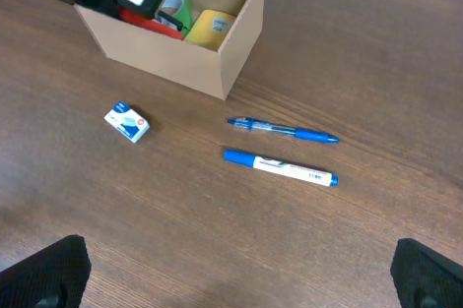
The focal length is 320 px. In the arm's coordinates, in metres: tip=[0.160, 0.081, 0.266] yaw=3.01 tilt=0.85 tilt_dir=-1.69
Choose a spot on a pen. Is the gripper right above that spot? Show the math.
Pen: pixel (317, 176)
Spot straight below the gripper: (244, 270)
Error right in the picture ≈ 0.086 m
Error up in the picture ≈ 0.104 m
Picture right, in the arm's axes = (cos(yaw), sin(yaw)) = (cos(3.01), sin(3.01)) = (-0.991, 0.131)
Picture up, in the arm's axes = (-sin(yaw), cos(yaw)) = (-0.131, -0.991)
Move = error right × picture right + error up × picture up = 0.086 × (-0.991, 0.131) + 0.104 × (-0.131, -0.991) = (-0.099, -0.092) m
Goal = tip + move = (0.160, 0.081) + (-0.099, -0.092) = (0.061, -0.011) m
Distance to move = √((-0.099)² + (-0.092)²) = 0.135 m
Lined up (within 0.02 m)? 0.135 ≥ 0.02, so no
